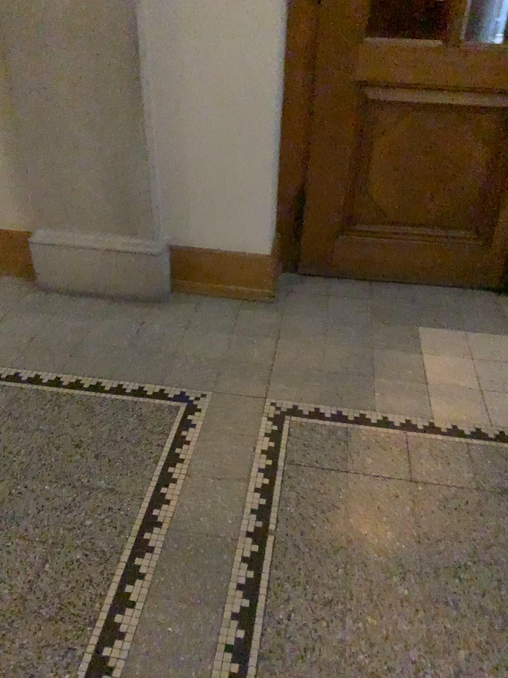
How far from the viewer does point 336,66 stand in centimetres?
230

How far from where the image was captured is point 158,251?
8.14ft

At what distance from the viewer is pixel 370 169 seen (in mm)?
2531

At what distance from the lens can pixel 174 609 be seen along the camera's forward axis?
4.59ft

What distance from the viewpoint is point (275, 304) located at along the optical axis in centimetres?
264

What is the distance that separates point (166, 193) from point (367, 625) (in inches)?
72.2

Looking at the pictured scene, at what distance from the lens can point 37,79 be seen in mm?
2158

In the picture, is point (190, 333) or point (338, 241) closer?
point (190, 333)

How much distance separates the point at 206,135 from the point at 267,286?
723 millimetres

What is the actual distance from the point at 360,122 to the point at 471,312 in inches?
39.6

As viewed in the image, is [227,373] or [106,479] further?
[227,373]

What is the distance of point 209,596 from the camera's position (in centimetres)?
144

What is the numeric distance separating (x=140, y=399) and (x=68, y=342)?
51 centimetres

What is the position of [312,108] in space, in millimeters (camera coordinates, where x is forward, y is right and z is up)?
(2410, 255, 959)

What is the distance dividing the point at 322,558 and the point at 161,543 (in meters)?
0.45

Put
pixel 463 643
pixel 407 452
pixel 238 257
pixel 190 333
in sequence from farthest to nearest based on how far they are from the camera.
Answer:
pixel 238 257 → pixel 190 333 → pixel 407 452 → pixel 463 643

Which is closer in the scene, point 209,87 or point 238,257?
point 209,87

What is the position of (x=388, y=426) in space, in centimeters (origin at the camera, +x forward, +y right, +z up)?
(197, 48, -33)

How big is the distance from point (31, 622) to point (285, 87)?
210 centimetres

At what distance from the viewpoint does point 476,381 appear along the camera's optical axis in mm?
2182

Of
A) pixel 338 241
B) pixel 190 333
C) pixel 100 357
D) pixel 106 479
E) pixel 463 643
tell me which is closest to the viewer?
pixel 463 643

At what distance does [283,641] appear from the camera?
135 centimetres

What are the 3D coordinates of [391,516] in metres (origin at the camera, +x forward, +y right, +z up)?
(1.65, 0.41, -0.54)
